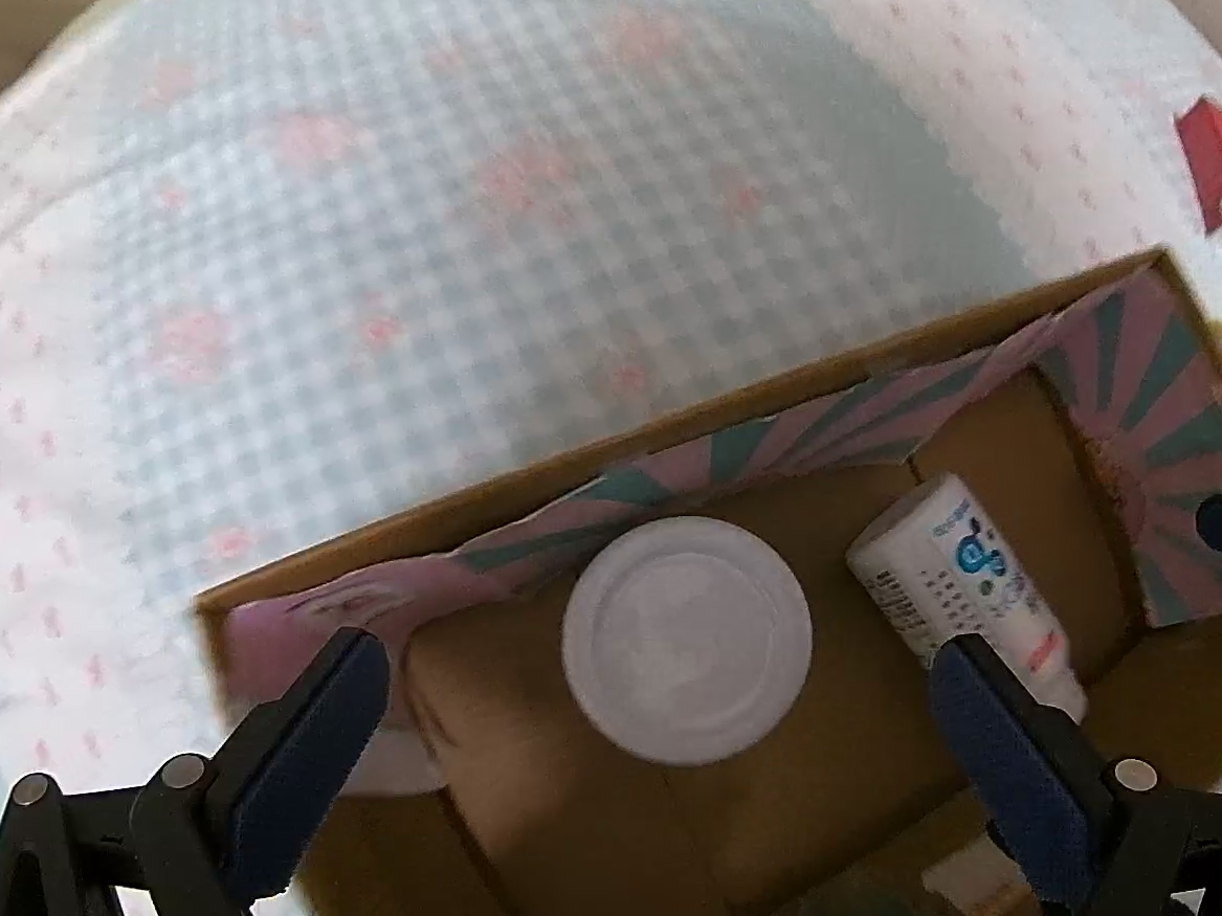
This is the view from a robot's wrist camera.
<question>Is the white-lidded jar too wide to fit in a gripper that opens to 2.9 cm? Answer yes or no.</question>
<answer>yes</answer>
<question>In camera-relative terms, what left/right, up/down and forward/back movement carries the white-lidded jar located at (686,641) to the position of the white pill bottle located at (967,594)?</question>
<answer>right by 8.4 cm, up by 0.5 cm, forward by 2.0 cm</answer>
<question>Move the open cardboard box located at (317,573), not the camera: which way, horizontally, gets it centred in the image?</question>
<answer>right</answer>
